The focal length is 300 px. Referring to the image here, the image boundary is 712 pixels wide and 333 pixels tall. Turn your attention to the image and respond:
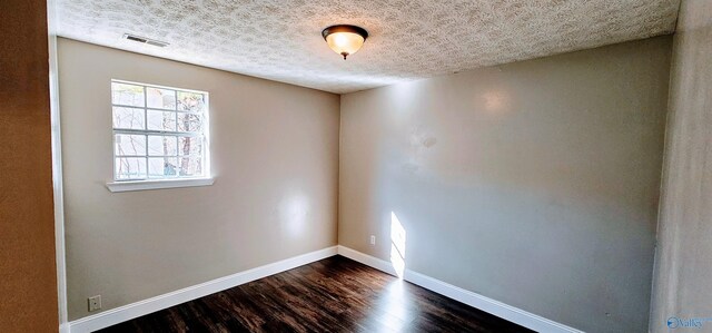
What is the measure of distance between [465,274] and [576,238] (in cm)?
106

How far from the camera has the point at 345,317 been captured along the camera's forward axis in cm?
276

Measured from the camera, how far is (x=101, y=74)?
242 cm

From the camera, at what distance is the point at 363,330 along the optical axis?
2.59 metres

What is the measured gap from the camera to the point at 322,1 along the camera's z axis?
162cm

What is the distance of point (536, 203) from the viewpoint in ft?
8.42

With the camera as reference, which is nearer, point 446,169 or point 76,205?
point 76,205

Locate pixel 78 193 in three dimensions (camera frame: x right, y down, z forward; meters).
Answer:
(-2.18, 0.21, 2.35)

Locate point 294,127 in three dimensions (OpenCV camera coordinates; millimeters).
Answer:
(-780, -492, 3783)

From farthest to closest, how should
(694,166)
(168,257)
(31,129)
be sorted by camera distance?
(168,257) > (694,166) > (31,129)

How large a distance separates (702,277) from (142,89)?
356cm

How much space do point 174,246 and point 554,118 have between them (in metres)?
3.59

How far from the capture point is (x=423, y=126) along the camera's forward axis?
131 inches

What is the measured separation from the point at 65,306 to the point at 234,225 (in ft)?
4.60

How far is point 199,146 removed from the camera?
3096 mm

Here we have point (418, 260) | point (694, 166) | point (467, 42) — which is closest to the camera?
point (694, 166)

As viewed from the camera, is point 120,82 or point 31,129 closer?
point 31,129

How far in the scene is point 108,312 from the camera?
253cm

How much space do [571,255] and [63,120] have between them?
4.06 m

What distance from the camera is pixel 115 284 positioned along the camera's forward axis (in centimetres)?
255

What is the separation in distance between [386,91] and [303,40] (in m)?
1.66

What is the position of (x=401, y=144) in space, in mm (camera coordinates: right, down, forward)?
(537, -265, 3570)

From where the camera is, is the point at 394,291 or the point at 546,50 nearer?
the point at 546,50
